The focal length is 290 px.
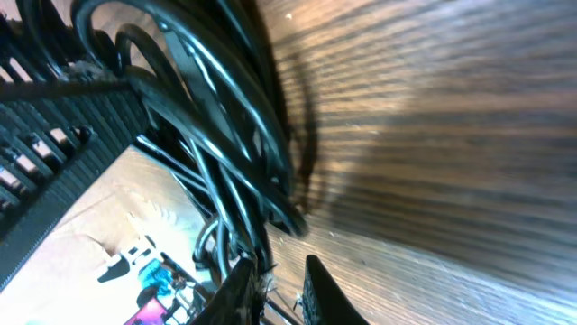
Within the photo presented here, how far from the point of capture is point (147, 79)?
0.254 ft

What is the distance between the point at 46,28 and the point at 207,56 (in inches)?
2.68

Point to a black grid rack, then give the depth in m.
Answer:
(54,135), 0.074 m

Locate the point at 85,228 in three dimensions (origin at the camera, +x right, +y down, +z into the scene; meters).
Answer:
(-0.527, 0.178, 0.761)

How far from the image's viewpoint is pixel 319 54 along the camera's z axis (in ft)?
0.203

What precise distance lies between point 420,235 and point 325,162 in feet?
0.099

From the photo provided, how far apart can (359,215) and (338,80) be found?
0.042 meters

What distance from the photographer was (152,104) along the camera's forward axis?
0.258ft

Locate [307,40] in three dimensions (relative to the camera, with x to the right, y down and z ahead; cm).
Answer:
(0.5, -2.6, 6.2)

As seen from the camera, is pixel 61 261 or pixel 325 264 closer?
pixel 325 264

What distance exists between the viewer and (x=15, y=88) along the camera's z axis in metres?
0.062

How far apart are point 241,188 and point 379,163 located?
1.55 inches

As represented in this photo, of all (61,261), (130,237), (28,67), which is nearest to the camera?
(28,67)

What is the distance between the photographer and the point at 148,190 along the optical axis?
0.356 metres

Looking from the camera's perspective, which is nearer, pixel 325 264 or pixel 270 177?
pixel 270 177

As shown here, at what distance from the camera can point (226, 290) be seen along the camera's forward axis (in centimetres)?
6.8

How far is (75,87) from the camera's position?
0.070 metres

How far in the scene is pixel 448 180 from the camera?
2.30 inches
